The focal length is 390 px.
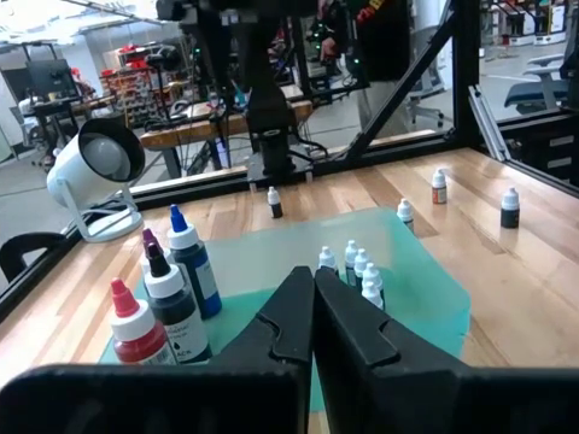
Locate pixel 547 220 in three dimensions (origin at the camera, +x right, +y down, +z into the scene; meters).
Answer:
(0.306, 0.004, 0.467)

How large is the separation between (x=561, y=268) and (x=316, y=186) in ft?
1.377

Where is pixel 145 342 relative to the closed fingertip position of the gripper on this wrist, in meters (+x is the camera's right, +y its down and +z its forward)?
(-0.102, 0.062, 0.140)

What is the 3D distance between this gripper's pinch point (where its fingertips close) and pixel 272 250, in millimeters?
343

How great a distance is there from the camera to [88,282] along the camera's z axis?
53.1 centimetres

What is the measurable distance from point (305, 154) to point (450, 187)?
0.303 metres

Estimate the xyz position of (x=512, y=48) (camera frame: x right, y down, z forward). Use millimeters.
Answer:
(1963, -1486, 3469)

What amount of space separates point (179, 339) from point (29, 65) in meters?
4.696

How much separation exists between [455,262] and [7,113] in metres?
5.006

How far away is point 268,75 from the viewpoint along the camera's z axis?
0.661m

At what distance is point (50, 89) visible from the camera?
4.019 m

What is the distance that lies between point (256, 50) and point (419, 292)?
469mm

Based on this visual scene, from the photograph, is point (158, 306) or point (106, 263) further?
point (106, 263)

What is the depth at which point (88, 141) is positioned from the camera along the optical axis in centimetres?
62.0

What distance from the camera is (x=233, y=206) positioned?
0.726 meters

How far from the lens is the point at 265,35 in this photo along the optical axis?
0.613 m

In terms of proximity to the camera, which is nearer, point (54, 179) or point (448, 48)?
point (54, 179)

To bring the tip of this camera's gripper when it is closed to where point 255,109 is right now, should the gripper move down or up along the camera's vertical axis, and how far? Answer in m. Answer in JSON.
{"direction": "up", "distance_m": 0.209}

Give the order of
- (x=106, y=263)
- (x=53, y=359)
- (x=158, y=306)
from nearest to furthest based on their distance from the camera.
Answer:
(x=158, y=306)
(x=53, y=359)
(x=106, y=263)

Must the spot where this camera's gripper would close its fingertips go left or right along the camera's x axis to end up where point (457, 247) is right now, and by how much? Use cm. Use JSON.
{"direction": "right", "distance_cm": 18.4}

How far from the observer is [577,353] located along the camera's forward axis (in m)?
0.287

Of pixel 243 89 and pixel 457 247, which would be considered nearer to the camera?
pixel 457 247

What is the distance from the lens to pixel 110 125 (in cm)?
64.6

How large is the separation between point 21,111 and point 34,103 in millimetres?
155

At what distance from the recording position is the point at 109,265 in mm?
568

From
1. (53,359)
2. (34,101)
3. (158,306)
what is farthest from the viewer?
(34,101)

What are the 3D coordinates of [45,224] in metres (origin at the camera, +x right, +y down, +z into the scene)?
(-1.942, 0.062, 3.043)
